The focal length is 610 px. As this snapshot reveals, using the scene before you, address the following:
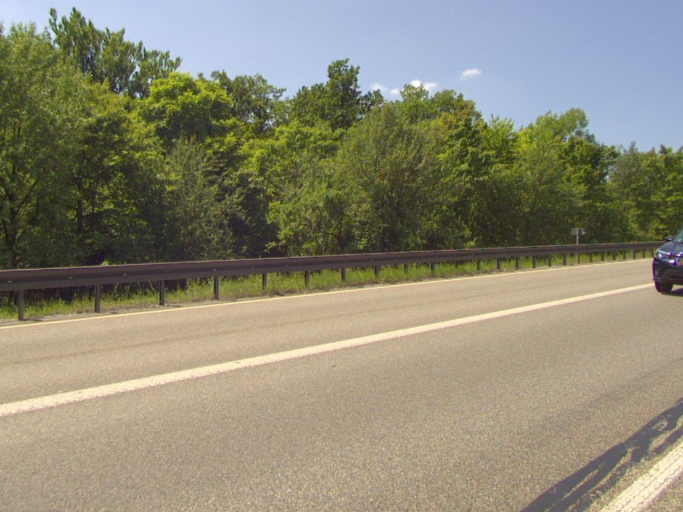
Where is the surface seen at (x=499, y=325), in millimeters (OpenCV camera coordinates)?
(2260, 959, 9576)

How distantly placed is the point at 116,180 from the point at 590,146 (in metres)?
33.8

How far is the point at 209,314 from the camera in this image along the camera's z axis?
9586 millimetres

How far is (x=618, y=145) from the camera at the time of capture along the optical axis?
4899cm

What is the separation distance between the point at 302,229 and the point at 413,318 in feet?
50.1

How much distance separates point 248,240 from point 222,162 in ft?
13.8

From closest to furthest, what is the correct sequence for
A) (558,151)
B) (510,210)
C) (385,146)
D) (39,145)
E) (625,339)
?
1. (625,339)
2. (39,145)
3. (385,146)
4. (510,210)
5. (558,151)

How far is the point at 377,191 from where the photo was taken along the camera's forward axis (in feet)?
82.0

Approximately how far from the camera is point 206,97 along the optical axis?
1021 inches

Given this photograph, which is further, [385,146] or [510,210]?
[510,210]

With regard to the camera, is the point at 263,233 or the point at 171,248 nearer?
the point at 171,248

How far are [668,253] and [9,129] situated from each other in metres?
15.5

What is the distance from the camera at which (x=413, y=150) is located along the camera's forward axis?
2447cm

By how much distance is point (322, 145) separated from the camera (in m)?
38.6

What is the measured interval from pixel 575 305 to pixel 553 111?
42.2m

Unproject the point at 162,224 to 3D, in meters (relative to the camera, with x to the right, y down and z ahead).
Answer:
(-6.27, -1.04, 20.80)

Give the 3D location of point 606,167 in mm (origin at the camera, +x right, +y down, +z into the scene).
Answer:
(19418, -6418, 49407)

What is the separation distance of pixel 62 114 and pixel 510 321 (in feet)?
33.7

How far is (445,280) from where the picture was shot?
16.4 m

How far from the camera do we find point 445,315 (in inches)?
403

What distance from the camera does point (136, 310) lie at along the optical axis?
10009mm

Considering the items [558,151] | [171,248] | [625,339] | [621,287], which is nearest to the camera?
[625,339]

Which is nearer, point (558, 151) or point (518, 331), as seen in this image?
point (518, 331)
